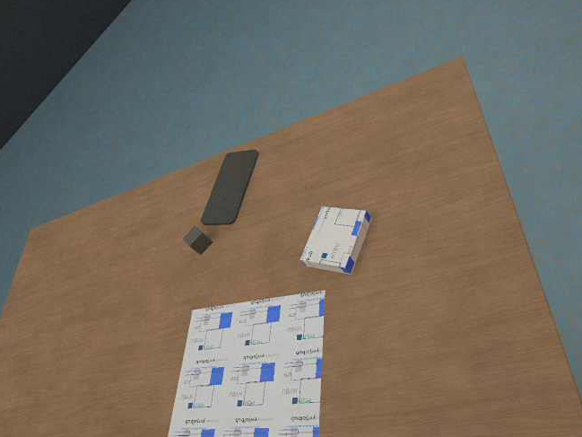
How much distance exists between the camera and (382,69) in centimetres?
212.5

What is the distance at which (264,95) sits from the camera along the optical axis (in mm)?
2432

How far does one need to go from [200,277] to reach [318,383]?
0.869 ft

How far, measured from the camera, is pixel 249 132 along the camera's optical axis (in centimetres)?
233.7

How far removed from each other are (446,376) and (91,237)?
0.700 metres

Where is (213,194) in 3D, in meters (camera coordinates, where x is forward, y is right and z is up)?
(0.825, -0.127, 0.040)

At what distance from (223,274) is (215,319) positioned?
0.071m

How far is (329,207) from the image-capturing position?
0.674m

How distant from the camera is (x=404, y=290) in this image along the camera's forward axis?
1.907 feet

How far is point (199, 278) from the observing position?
0.751 m

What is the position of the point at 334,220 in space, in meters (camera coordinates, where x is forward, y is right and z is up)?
(0.659, 0.056, -0.002)

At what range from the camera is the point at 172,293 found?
0.761 meters

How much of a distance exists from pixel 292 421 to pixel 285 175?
36.6 centimetres

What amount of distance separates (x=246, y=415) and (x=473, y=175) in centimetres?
40.0

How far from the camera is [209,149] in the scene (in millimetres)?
2419

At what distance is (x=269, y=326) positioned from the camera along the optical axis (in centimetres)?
64.5

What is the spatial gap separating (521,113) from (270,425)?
1.483 m

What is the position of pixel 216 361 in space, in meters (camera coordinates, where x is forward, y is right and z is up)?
(0.656, -0.098, -0.187)
